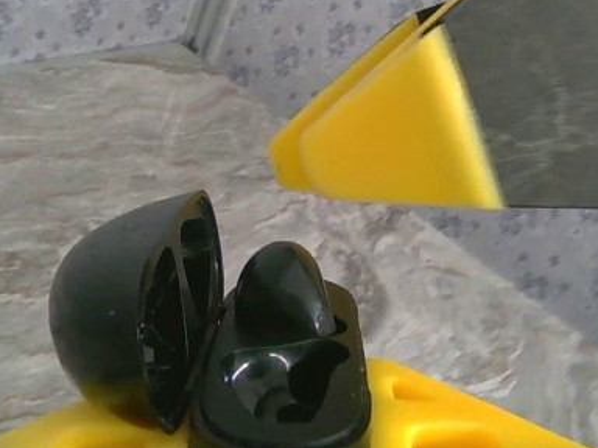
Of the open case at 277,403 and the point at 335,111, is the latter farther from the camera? yep
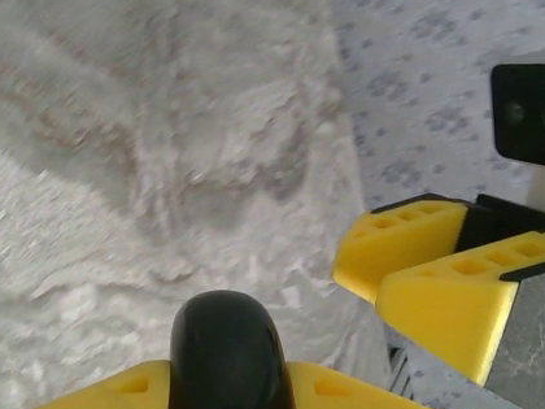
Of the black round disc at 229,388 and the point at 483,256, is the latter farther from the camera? yep
